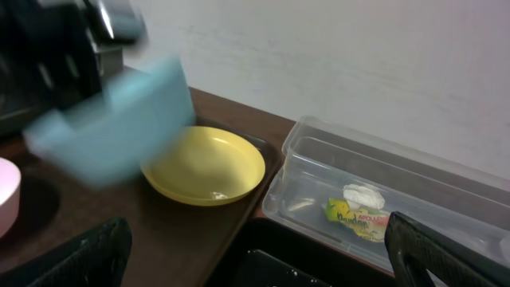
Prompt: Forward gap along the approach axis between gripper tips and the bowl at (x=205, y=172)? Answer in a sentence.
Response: The forward distance from the fingertips along the gripper's pointing direction to the bowl at (x=205, y=172) is 26cm.

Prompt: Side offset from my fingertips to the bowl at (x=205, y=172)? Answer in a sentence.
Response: The horizontal offset in the image from the tool tip to the bowl at (x=205, y=172) is 7cm to the left.

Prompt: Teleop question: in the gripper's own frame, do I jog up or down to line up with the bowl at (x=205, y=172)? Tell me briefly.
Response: Shift down.

